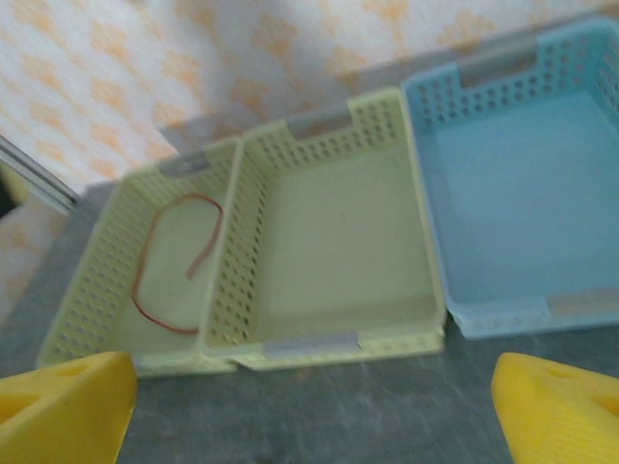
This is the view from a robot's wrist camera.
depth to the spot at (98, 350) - 45.6 centimeters
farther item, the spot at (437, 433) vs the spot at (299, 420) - the spot at (299, 420)
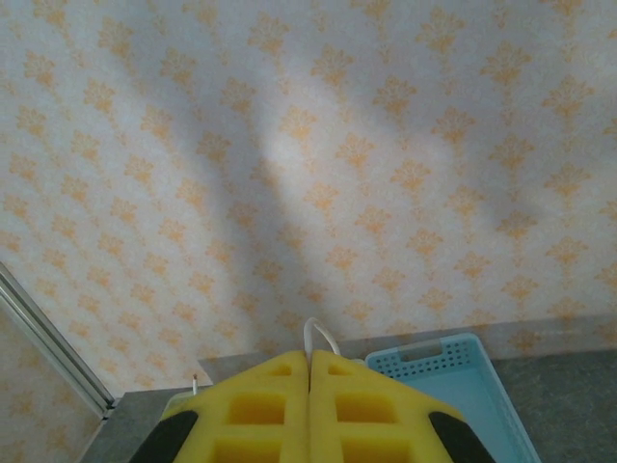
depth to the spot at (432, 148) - 54.8 centimeters
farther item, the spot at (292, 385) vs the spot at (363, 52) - the spot at (363, 52)
